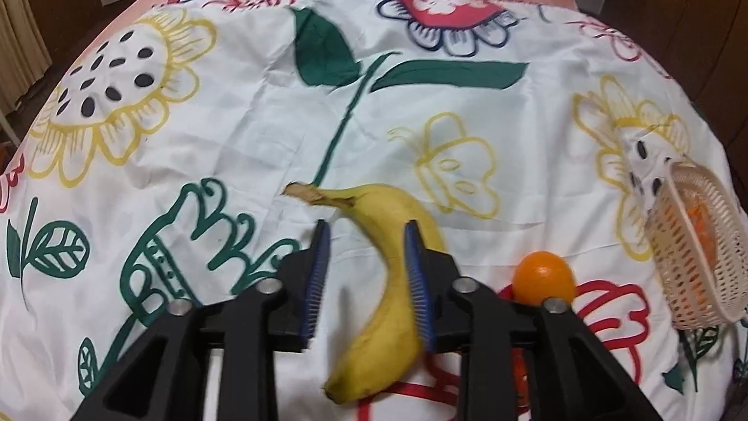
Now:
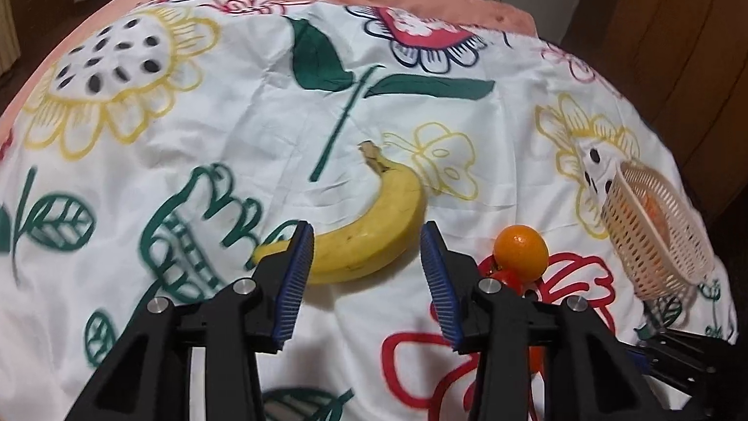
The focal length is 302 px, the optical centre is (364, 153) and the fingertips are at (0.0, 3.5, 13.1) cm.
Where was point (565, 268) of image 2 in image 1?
[595, 300]
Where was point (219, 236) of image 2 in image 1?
[205, 258]
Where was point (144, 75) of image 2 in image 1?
[136, 90]
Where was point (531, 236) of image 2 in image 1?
[556, 264]
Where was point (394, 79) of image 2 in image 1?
[408, 67]
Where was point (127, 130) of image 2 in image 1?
[118, 151]
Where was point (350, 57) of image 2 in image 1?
[361, 45]
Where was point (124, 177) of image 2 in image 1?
[115, 201]
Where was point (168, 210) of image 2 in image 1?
[152, 234]
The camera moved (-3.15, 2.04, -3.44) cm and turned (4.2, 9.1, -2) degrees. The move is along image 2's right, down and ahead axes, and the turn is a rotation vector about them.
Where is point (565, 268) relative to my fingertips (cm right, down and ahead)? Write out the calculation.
Same point in image 1: (595, 300)
Lens distortion: too large to triangulate
Depth ≈ 18.4 cm
Right of the camera ≈ 15.7 cm
Down from the camera ≈ 8.9 cm
From the fingertips = (right, down, depth) − fingertips = (15.7, 8.9, 18.4) − (0.0, 3.5, 13.1) = (15.7, 5.4, 5.3) cm
Would the fingertips close on that exact spot? no
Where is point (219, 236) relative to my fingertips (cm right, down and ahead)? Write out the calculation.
Same point in image 1: (205, 258)
Lens distortion: too large to triangulate
Depth ≈ 16.7 cm
Right of the camera ≈ -9.0 cm
Down from the camera ≈ 5.1 cm
From the fingertips = (right, down, depth) − fingertips = (-9.0, 5.1, 16.7) − (0.0, 3.5, 13.1) = (-9.0, 1.6, 3.6) cm
Would the fingertips close on that exact spot? no
